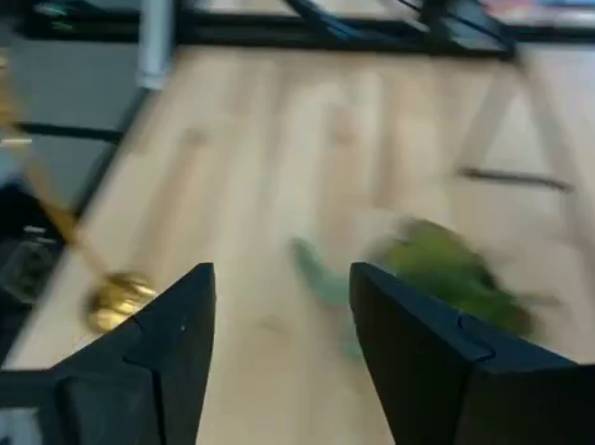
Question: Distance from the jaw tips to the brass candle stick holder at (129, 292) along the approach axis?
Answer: 0.220 m

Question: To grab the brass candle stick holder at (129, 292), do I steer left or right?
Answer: Left

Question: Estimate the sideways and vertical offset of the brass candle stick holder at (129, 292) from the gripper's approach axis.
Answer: 0.120 m to the left, 0.135 m down

